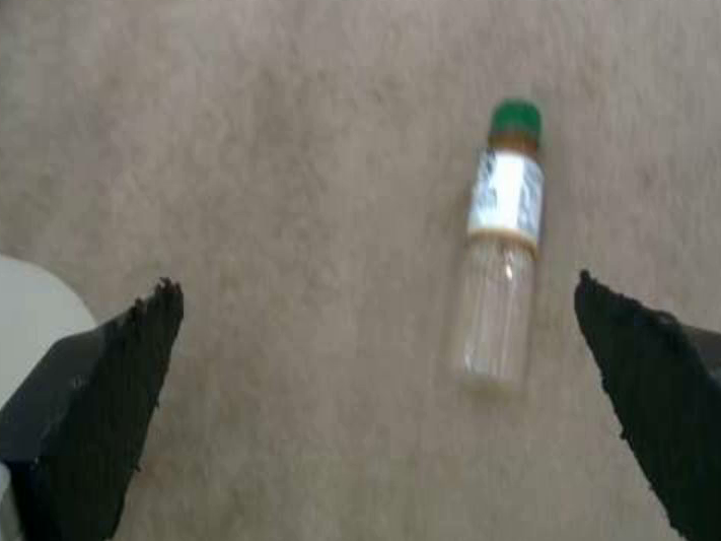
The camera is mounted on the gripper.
Question: Is the camera more than 30 cm away from point <89, 264>? Return a boolean.
Answer: true

Question: Give the 3D distance separating point <89, 264> and point <687, 468>. In centimeters, please.
Answer: approx. 58.1 cm

Question: What's the depth of point <322, 174> in this frame (centimeters)?
Answer: approx. 47.8 cm

Question: Work out how far point <199, 496> is from point <345, 405>. In centimeters, please.
Answer: approx. 14.9 cm

Question: Between point <51, 70> and point <284, 142>, how far is it (centimeters)?
Answer: approx. 38.0 cm

